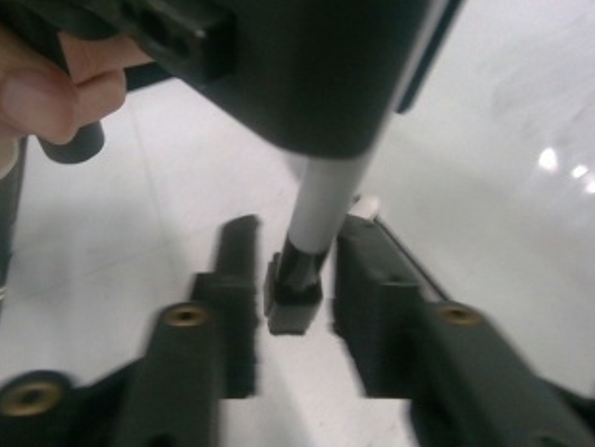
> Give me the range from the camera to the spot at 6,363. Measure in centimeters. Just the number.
20.9
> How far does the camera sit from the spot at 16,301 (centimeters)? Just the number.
23.9
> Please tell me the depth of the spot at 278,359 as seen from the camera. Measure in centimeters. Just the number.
19.2
